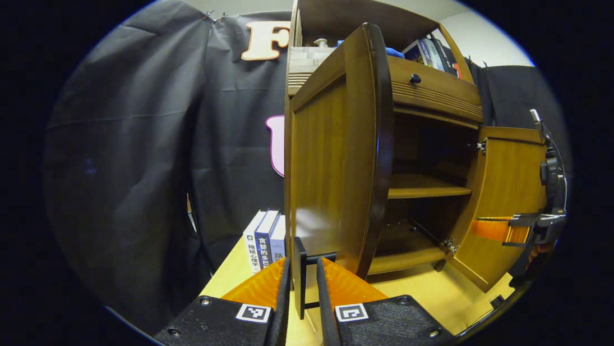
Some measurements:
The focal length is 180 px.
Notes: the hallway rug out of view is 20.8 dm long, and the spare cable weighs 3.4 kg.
Prompt: Can you tell me which is farther away, the spot at (226, 280) or the spot at (401, 124)?
Response: The spot at (401, 124)

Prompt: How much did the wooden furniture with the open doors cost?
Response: The photo can't tell me its price.

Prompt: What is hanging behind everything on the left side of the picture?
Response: It is a black cloth or curtain.

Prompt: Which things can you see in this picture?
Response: There is a wooden cabinet with open doors, some books, decorative letters, a black curtain, and robot grippers with orange fingers.

Prompt: What's the range from the camera to the spot at (153, 187), in inches?
Response: 14 in

Prompt: Camera-to-spot at (230, 189) range, in inches?
Response: 27 in

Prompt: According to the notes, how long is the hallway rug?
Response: 20.8 dm

Prompt: Say the depth of the pale wooden table @ (421, 291). Measure in inches.
Response: 13 in

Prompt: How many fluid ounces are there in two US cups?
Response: 16 fluid ounces

